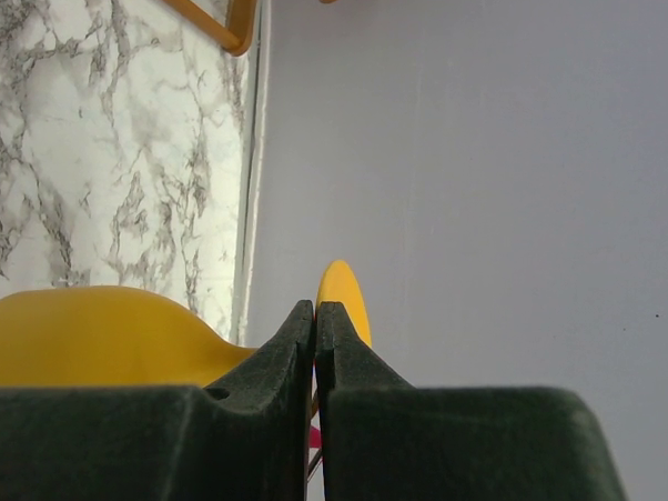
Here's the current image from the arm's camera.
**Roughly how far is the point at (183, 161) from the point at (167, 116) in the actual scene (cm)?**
Straight-line distance, the point at (183, 161) to the point at (167, 116): 5.5 cm.

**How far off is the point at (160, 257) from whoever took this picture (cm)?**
The photo places the point at (160, 257) at a depth of 50.4 cm.

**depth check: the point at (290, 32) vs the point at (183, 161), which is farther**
Between the point at (290, 32) and the point at (183, 161), the more distant from the lens is the point at (290, 32).

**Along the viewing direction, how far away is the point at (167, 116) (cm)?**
The camera sees the point at (167, 116) at a depth of 50.4 cm.

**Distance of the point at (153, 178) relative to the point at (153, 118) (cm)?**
The point at (153, 118) and the point at (153, 178) are 6.6 cm apart.

